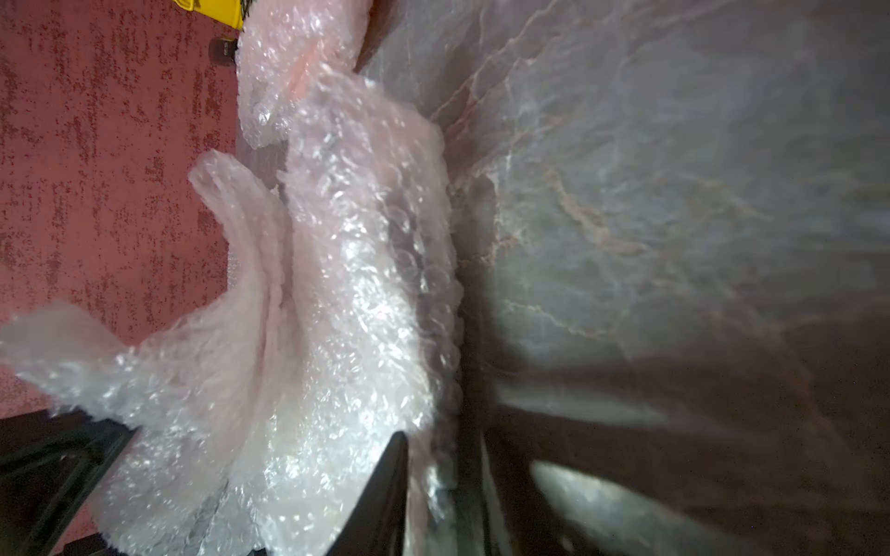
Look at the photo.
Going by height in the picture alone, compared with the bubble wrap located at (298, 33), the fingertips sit lower.
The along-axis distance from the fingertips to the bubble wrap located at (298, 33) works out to 10.7 cm.
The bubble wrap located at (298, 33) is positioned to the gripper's left.
